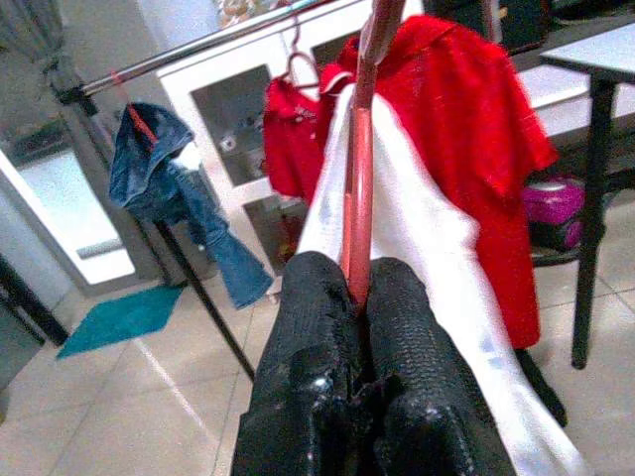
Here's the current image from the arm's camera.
Question: Depth ordering question: the spot at pixel (586, 210) in front of the spot at pixel (389, 261) relative to the camera? (Y/N)
Answer: N

Question: Quick one: depth of the spot at pixel (272, 347)? [inches]
Answer: roughly 2.6 inches

Question: Work out how far the spot at pixel (448, 100) is from the spot at pixel (272, 347). [inches]
Answer: roughly 24.5 inches

Question: Estimate the camera's range to the spot at pixel (160, 153). [inches]
Answer: roughly 24.3 inches

Question: I'd like to know the distance between the spot at pixel (586, 210) and the spot at pixel (47, 42). [inches]
Answer: roughly 59.5 inches

Question: I'd like the distance from the camera to the spot at pixel (354, 322). [inches]
Answer: roughly 2.9 inches

Question: What is the distance between the camera and the spot at pixel (47, 42)? [inches]
Answer: roughly 48.5 inches

Question: What distance is the spot at pixel (448, 100) from the camera at? [inches]
Answer: roughly 24.0 inches

